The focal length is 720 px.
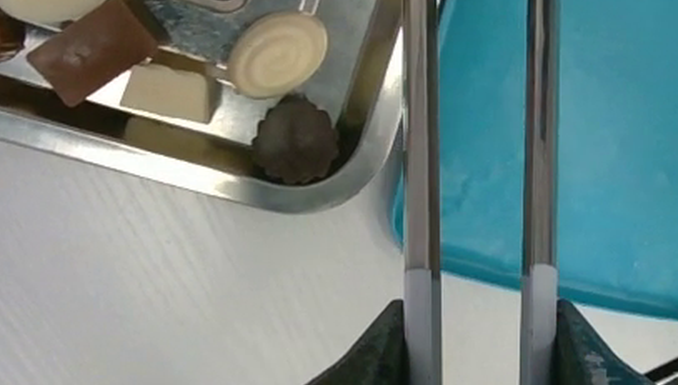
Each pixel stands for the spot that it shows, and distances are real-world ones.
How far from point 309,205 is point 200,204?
0.135 feet

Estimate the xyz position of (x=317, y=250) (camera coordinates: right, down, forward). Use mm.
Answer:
(-8, 24, 300)

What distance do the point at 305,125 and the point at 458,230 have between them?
0.264ft

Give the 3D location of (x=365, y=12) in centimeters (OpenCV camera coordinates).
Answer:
(1.1, -6.7, 27.6)

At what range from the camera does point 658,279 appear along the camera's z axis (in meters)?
0.314

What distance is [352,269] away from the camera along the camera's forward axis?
303 mm

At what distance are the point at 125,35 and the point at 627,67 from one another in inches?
7.47

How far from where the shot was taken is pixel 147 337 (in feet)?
0.999

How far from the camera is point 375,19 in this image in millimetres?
277

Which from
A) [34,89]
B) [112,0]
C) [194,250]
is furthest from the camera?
[194,250]

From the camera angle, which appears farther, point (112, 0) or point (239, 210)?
point (239, 210)

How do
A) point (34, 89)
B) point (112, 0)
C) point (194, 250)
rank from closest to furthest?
point (112, 0), point (34, 89), point (194, 250)

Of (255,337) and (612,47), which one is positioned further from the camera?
(255,337)

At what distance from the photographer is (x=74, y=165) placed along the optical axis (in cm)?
28.5

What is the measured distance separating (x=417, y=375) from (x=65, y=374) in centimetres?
23.0

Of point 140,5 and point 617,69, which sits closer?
point 140,5

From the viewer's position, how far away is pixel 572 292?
31.1cm

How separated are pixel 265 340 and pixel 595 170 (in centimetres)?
15.7

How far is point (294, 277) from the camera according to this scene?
0.992 feet

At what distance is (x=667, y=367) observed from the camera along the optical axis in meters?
0.329

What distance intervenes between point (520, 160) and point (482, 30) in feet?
0.183

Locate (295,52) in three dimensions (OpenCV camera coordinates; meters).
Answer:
(-0.014, -0.049, 0.266)

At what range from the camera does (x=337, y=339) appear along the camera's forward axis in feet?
1.020
